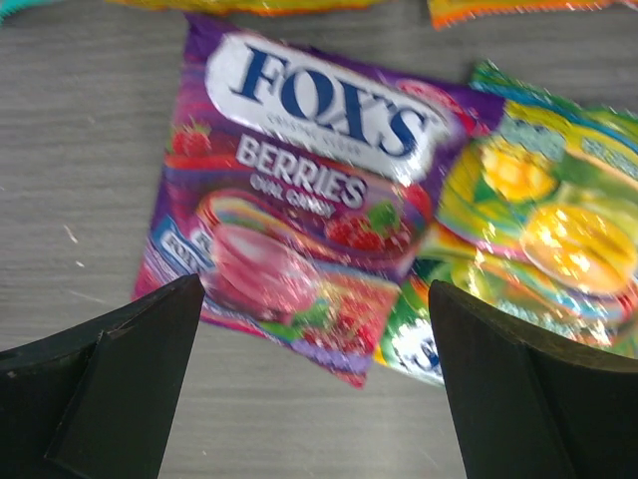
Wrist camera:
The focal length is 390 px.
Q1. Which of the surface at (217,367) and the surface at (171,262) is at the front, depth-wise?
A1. The surface at (171,262).

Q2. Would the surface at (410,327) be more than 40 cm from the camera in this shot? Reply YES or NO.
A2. NO.

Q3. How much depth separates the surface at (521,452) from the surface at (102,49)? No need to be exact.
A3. About 9 cm.

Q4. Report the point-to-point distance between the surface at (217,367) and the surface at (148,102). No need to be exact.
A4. About 15 cm.

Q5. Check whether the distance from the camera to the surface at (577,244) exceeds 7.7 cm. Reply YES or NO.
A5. YES.

